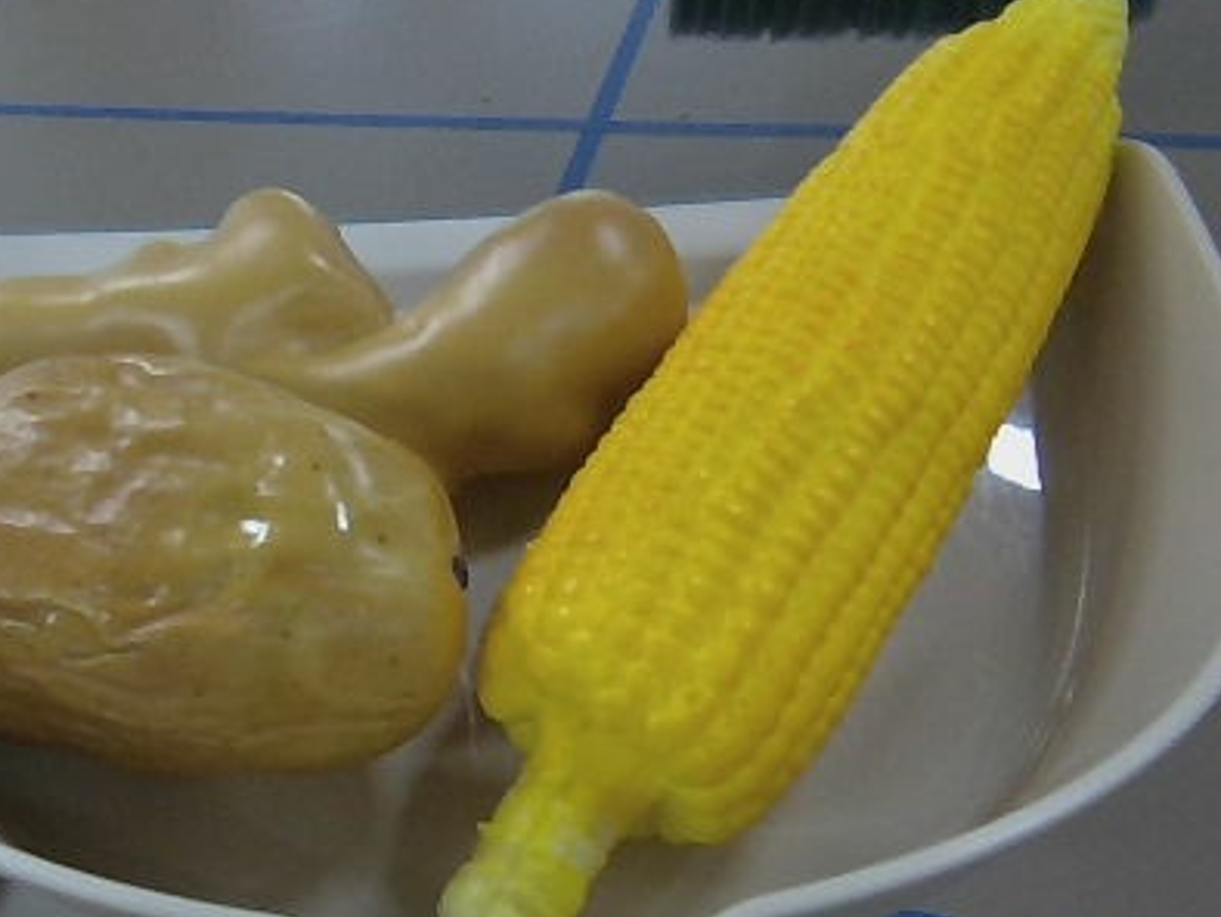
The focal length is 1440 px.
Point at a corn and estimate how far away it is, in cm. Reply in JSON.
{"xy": [698, 608], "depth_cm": 16.7}
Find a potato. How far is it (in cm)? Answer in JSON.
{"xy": [141, 562], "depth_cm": 17.0}
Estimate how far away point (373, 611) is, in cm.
17.2
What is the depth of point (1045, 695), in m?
0.191
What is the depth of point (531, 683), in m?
0.169
